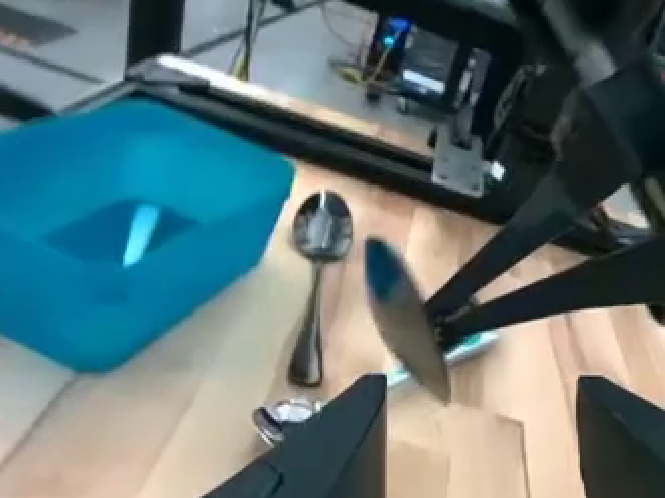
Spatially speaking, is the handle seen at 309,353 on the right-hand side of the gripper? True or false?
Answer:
False
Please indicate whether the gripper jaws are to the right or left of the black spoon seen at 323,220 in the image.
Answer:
Right
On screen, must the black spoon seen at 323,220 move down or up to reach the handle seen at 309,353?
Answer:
Down
